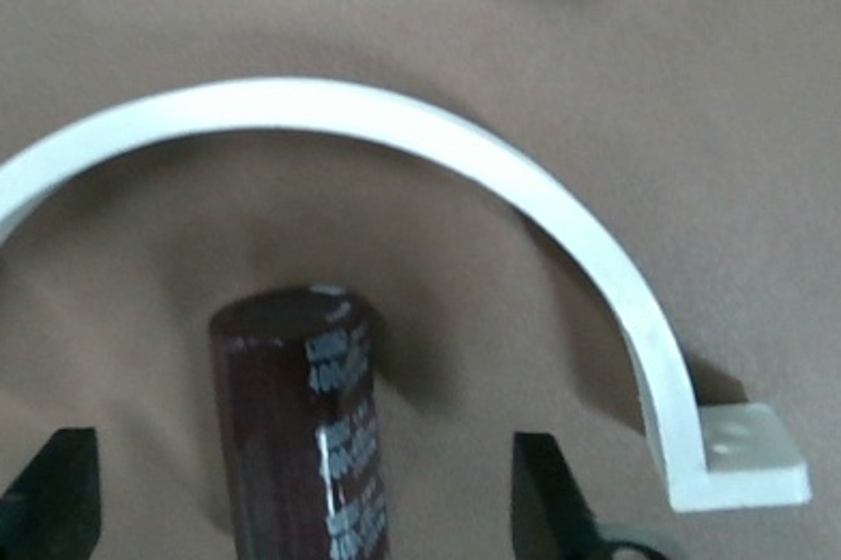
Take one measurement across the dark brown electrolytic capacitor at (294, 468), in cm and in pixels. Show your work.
True size ≈ 2.9 cm
Endpoints: (226, 472), (380, 464)
Apparent size = √((380 − 226)² + (472 − 464)²) = 154 px
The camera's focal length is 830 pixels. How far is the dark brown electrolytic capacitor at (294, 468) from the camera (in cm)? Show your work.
Distance = focal length × true size / apparent size = 830 × 2.9 / 154 = 15.6 cm
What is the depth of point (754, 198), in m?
0.17
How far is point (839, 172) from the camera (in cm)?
16.4
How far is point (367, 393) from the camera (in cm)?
15.7
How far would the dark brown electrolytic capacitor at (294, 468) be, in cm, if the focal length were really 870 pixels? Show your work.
Distance = focal length × true size / apparent size = 870 × 2.9 / 154 = 16.4 cm
